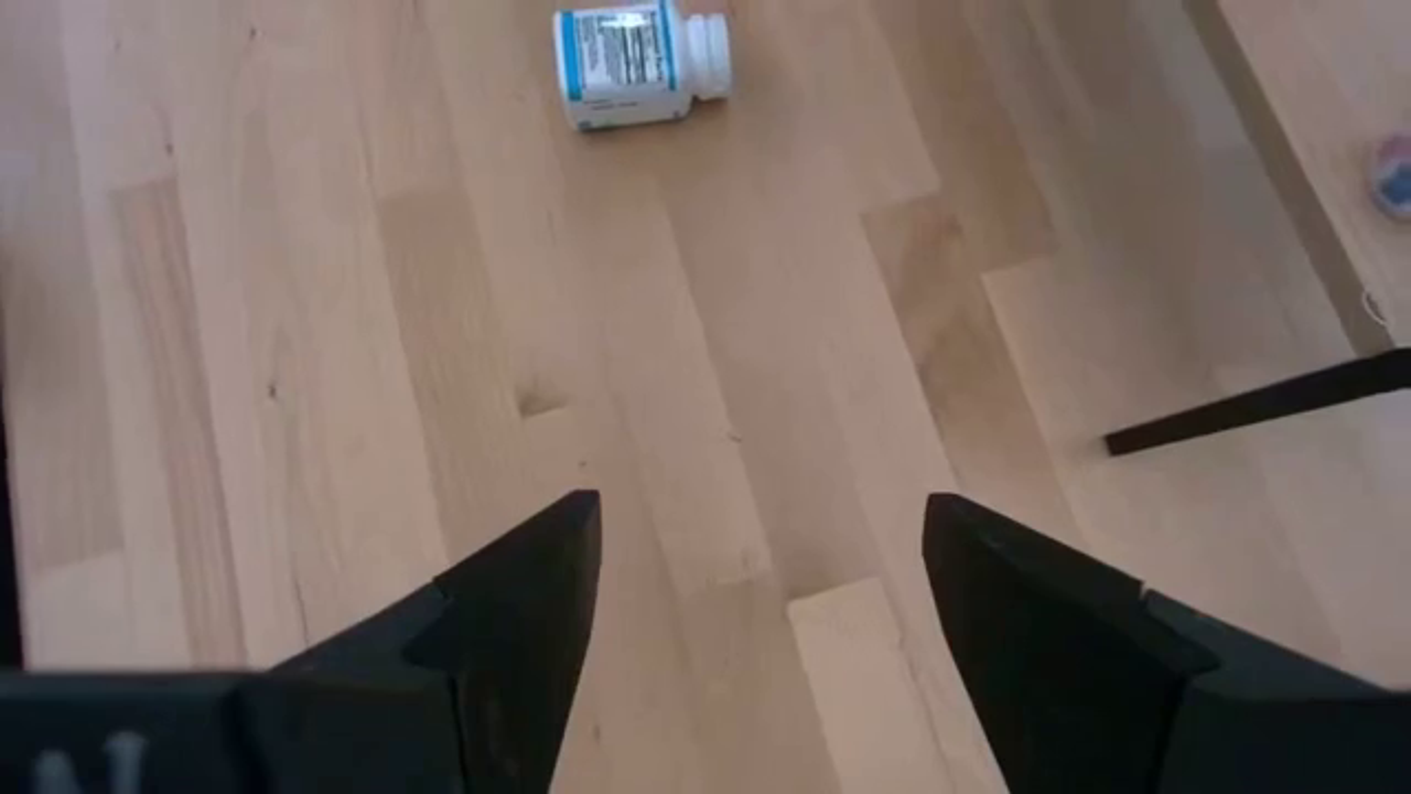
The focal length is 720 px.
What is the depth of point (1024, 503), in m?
0.34
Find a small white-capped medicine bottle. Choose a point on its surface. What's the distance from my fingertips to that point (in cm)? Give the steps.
Where the fingertips would meet: pixel (770, 520), depth: about 10.9 cm
Small white-capped medicine bottle: pixel (644, 58), depth: about 33.9 cm
Ahead = object depth - fingertip depth = 33.9 - 10.9 = 23.0 cm
Right of the fingertips: about -3.7 cm
Down from the fingertips: about -17.8 cm
Straight-line distance = sqrt(ahead^2 + right^2 + down^2) = sqrt(23.0^2 + (-3.7)^2 + (-17.8)^2) = 29.3 cm
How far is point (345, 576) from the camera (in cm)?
32.5
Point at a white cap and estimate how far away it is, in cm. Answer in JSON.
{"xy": [708, 34], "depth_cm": 34.4}
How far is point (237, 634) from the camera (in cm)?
31.9
